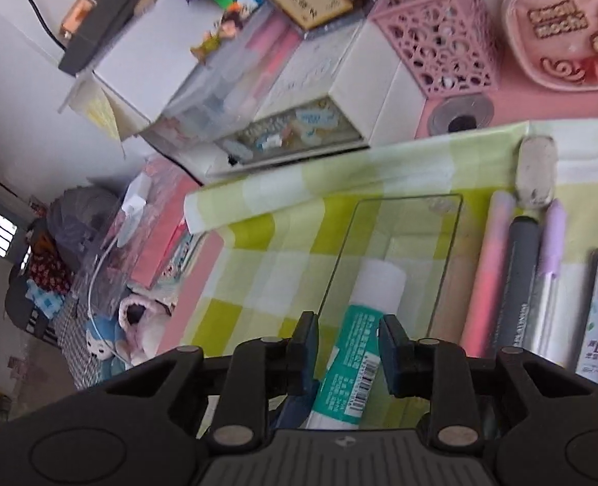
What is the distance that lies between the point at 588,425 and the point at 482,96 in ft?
0.942

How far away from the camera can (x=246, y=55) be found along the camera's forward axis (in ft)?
0.897

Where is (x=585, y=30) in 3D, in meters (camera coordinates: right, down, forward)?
(0.170, -0.130, 0.156)

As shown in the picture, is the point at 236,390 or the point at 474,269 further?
the point at 474,269

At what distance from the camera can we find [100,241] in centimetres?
66.0

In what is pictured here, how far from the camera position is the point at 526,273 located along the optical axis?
0.171 meters

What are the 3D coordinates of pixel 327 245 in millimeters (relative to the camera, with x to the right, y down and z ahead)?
(23, 2, 306)

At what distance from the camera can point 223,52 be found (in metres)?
0.263

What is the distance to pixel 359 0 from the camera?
25.0 centimetres

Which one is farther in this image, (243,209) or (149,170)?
(149,170)

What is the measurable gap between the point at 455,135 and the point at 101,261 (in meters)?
0.570

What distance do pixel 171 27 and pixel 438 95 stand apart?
0.237m

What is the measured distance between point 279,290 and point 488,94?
0.238 metres

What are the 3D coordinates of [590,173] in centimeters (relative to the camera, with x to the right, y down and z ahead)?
(17.5, -4.2, 17.9)

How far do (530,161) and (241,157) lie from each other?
24.8 cm

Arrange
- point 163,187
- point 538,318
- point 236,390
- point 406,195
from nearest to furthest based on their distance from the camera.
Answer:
point 236,390, point 538,318, point 406,195, point 163,187

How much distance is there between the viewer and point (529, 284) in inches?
6.61

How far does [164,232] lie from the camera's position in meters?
0.606

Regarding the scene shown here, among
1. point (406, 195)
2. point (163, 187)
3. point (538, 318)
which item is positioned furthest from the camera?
point (163, 187)

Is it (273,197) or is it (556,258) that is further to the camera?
(273,197)

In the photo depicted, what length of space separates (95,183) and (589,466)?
1.365 metres

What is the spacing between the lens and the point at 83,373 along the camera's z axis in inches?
59.08

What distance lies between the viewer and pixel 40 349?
9.978 ft
